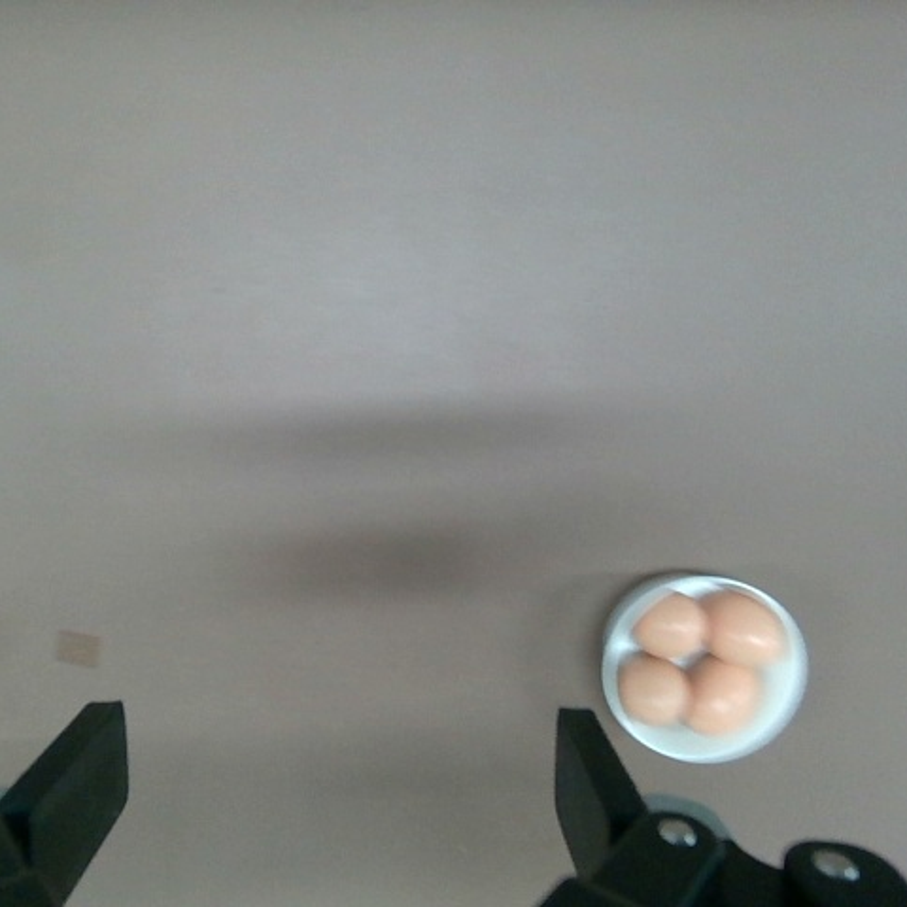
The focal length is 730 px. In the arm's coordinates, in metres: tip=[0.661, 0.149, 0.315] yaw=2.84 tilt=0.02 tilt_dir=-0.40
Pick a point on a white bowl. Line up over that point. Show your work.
White bowl: pixel (611, 666)
Where the gripper would land: (385, 492)
Offset right in the picture ≈ 0.141 m
Offset up in the picture ≈ -0.108 m
Picture right, in the arm's axes = (cos(yaw), sin(yaw)) = (cos(2.84), sin(2.84)) = (-0.955, 0.297)
Picture up, in the arm's axes = (-sin(yaw), cos(yaw)) = (-0.297, -0.955)
Move = offset right · picture right + offset up · picture up = 0.141 · (-0.955, 0.297) + (-0.108) · (-0.297, -0.955) = (-0.103, 0.145) m
Target = tip + move = (0.661, 0.149) + (-0.103, 0.145) = (0.558, 0.294) m
Distance to move = √((-0.103)² + 0.145²) = 0.178 m
Already lined up (within 0.02 m)? 0.178 ≥ 0.02, so no
